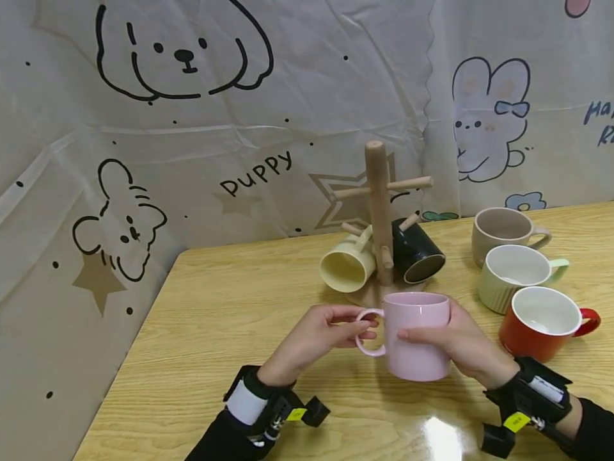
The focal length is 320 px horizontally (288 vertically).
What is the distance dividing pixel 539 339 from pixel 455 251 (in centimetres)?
23.7

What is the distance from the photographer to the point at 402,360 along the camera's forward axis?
0.356 meters

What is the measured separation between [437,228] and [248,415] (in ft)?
1.684

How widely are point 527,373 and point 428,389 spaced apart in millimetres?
159

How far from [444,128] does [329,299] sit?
0.384m

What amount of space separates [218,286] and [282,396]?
0.348 metres

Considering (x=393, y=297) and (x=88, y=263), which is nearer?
(x=393, y=297)

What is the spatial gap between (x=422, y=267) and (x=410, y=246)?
0.049 metres

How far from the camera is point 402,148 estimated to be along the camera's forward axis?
1.786 ft

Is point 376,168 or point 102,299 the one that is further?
point 102,299

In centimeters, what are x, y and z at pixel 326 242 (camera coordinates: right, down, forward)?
(4.4, 3.0, 69.7)

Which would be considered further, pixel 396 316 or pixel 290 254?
pixel 290 254

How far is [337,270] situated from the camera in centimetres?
48.8

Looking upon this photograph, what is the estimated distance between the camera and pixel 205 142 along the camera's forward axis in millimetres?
559

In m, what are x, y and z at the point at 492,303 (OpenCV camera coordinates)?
(0.291, 0.126, 0.464)

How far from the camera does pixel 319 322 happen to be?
376 millimetres

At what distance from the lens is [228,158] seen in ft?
1.896

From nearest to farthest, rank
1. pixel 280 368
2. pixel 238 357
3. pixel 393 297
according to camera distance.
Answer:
1. pixel 280 368
2. pixel 393 297
3. pixel 238 357

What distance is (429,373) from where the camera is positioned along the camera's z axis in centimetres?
34.8

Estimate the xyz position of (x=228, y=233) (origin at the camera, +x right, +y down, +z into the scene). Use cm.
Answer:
(-16.6, 0.7, 71.9)

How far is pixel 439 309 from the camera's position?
36.2 cm

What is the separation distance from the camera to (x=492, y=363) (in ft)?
0.994

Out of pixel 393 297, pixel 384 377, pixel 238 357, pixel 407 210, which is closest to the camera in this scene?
pixel 393 297
